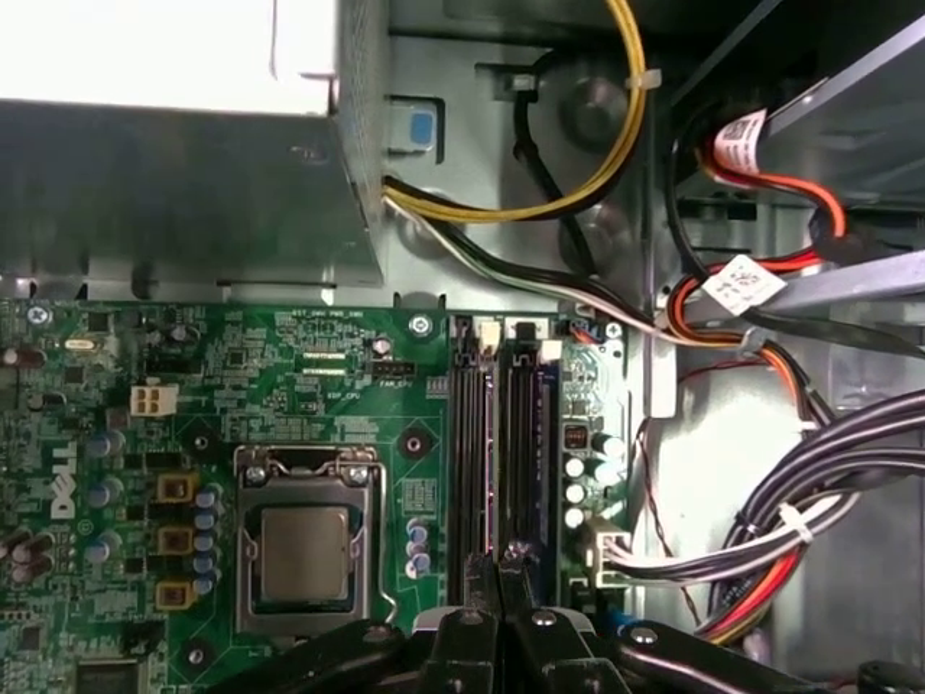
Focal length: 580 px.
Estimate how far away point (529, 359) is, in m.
0.201
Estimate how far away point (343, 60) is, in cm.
7.3
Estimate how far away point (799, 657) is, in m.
0.239
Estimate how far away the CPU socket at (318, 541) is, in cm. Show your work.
True span ≈ 4.6 cm
Opposite edges: (239, 541), (372, 541)
Span in the image = 372 - 239 = 133 px
Depth = focal length * true span / span in the image = 580 * 4.6 / 133 = 20.1 cm
